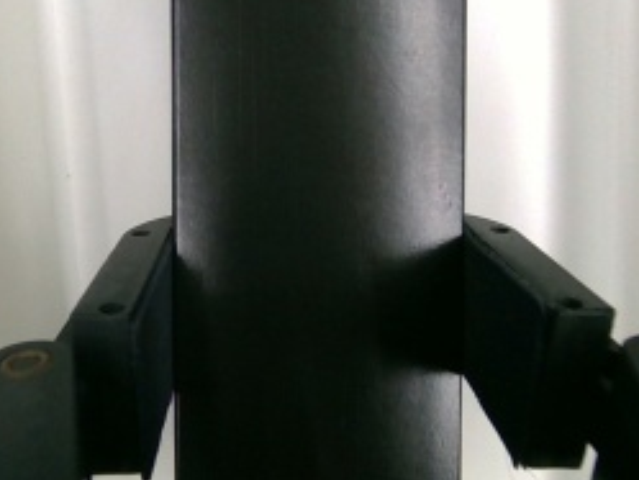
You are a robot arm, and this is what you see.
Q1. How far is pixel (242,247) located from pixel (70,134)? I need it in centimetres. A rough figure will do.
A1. 9 cm

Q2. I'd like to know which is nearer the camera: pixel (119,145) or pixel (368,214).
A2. pixel (368,214)

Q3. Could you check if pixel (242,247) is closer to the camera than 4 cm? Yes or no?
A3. no

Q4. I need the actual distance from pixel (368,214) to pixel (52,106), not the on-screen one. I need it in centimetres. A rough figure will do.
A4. 11 cm

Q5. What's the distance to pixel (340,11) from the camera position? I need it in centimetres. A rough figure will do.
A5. 9 cm

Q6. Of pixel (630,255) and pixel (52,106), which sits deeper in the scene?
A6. pixel (630,255)

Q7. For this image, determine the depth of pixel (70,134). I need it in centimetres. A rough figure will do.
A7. 15 cm

